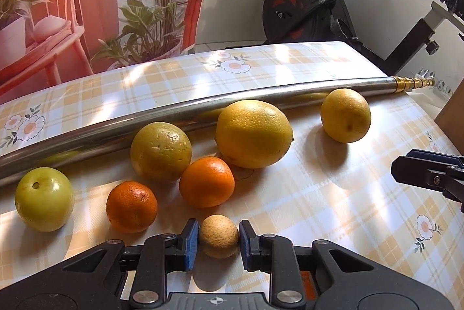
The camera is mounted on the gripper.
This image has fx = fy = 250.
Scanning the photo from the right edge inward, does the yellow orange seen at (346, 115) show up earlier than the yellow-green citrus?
yes
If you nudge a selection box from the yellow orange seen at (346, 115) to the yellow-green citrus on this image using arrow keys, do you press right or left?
left
